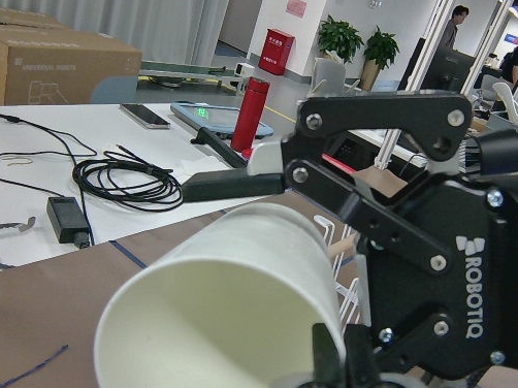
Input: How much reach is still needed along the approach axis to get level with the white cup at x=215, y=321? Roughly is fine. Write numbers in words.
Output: three centimetres
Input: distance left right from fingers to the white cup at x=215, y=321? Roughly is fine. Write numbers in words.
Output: left: five centimetres
